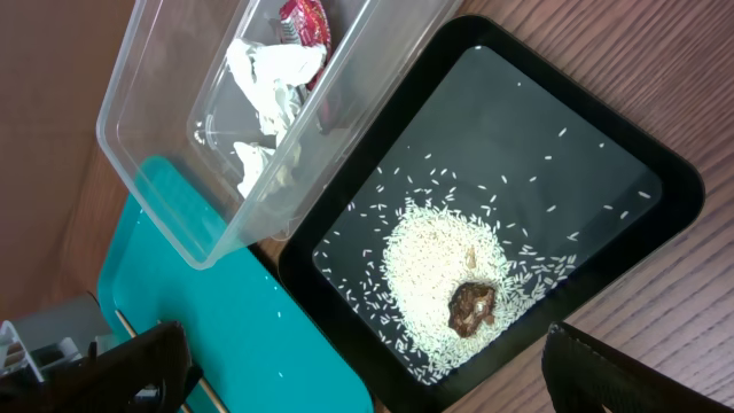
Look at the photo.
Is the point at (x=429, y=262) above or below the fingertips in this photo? Above.
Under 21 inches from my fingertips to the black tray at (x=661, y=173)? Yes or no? Yes.
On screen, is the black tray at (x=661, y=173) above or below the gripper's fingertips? Above.
